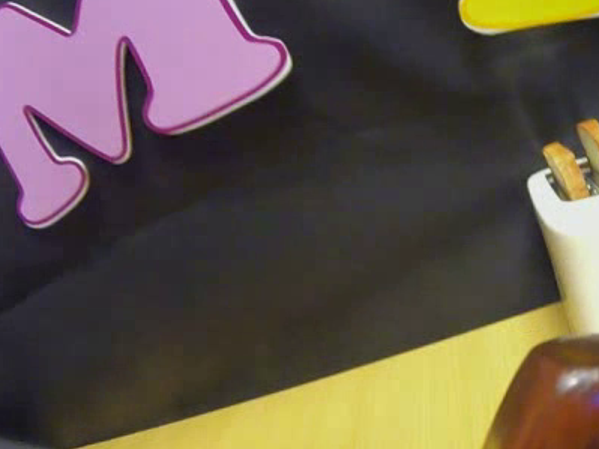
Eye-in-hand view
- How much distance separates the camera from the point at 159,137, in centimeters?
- 44.7 cm
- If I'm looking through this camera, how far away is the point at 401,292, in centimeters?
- 49.1 cm
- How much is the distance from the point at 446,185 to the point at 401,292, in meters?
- 0.137 m
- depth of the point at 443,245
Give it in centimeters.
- 46.2 cm
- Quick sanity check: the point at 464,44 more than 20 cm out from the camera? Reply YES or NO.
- YES
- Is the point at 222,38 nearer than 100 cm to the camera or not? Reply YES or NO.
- YES
